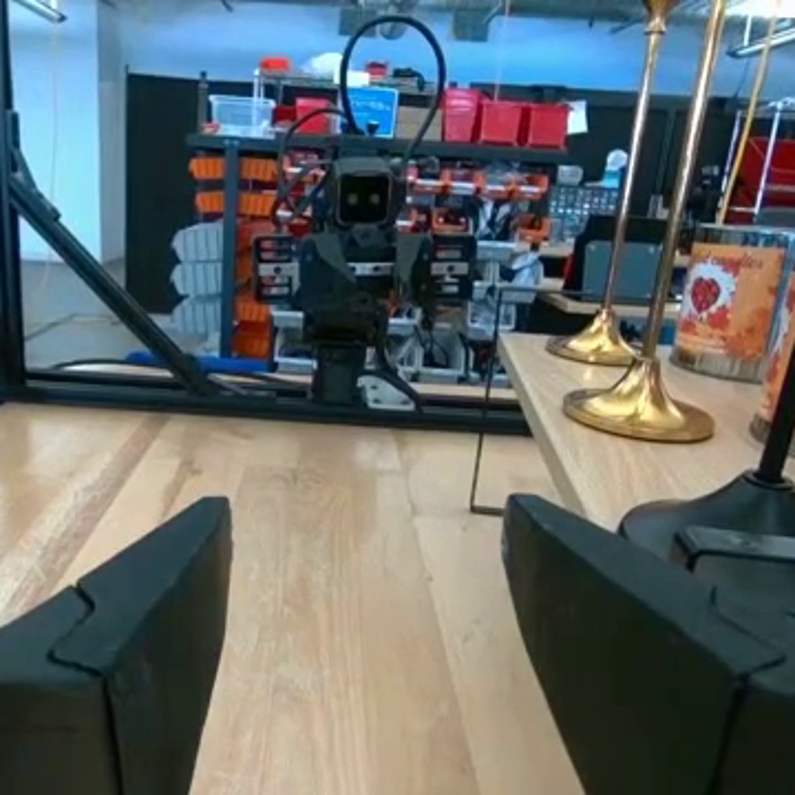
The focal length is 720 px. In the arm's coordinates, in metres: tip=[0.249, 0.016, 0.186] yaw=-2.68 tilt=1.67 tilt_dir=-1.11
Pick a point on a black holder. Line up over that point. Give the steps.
Black holder: pixel (751, 495)
Going straight down, the gripper lands: below the image
Offset right in the image ≈ 0.117 m
Offset up in the image ≈ 0.086 m
Image right, in the arm's axes = (cos(yaw), sin(yaw)) = (cos(-2.68), sin(-2.68)) = (-0.895, -0.445)
Image up, in the arm's axes = (-sin(yaw), cos(yaw)) = (0.445, -0.895)
Move = offset right × image right + offset up × image up = 0.117 × (-0.895, -0.445) + 0.086 × (0.445, -0.895) = (-0.066, -0.129) m
Target = tip + move = (0.249, 0.016) + (-0.066, -0.129) = (0.183, -0.113) m
Distance to move = √((-0.066)² + (-0.129)²) = 0.145 m
Lined up to begin with (within 0.02 m)? 0.145 ≥ 0.02, so no
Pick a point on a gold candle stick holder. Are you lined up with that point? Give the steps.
Gold candle stick holder: pixel (630, 409)
Going straight down, the gripper lands: below the image
Offset right in the image ≈ 0.144 m
Offset up in the image ≈ 0.215 m
Image right, in the arm's axes = (cos(yaw), sin(yaw)) = (cos(-2.68), sin(-2.68)) = (-0.895, -0.445)
Image up, in the arm's axes = (-sin(yaw), cos(yaw)) = (0.445, -0.895)
Move = offset right × image right + offset up × image up = 0.144 × (-0.895, -0.445) + 0.215 × (0.445, -0.895) = (-0.033, -0.257) m
Target = tip + move = (0.249, 0.016) + (-0.033, -0.257) = (0.216, -0.241) m
Distance to move = √((-0.033)² + (-0.257)²) = 0.259 m
Lined up (within 0.02 m)? 0.259 ≥ 0.02, so no
